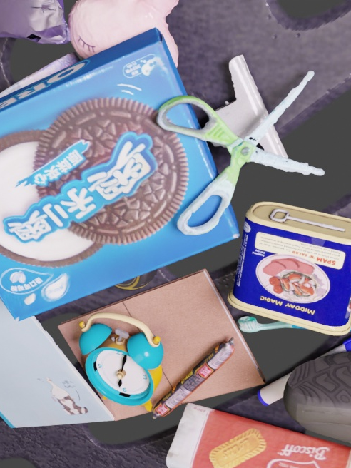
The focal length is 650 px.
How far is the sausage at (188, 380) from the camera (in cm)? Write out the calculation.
Edge pixels: (152, 418), (233, 341)
Physical span across the view ≈ 12.2 cm
Span in the image = √((233 − 152)² + (418 − 341)²) = 112 px
Depth = focal length × physical span ÷ span in the image = 650 × 12.2 ÷ 112 = 70.8 cm
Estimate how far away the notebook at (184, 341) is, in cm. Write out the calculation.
Edge pixels: (99, 396), (244, 340)
Physical span across the view ≈ 17.7 cm
Span in the image = √((244 − 99)² + (396 − 340)²) = 155 px
Depth = focal length × physical span ÷ span in the image = 650 × 17.7 ÷ 155 = 74.2 cm
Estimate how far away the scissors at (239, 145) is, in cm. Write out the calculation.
Edge pixels: (158, 110), (309, 80)
Physical span across the view ≈ 13.1 cm
Span in the image = √((309 − 158)² + (110 − 80)²) = 154 px
Depth = focal length × physical span ÷ span in the image = 650 × 13.1 ÷ 154 = 55.3 cm
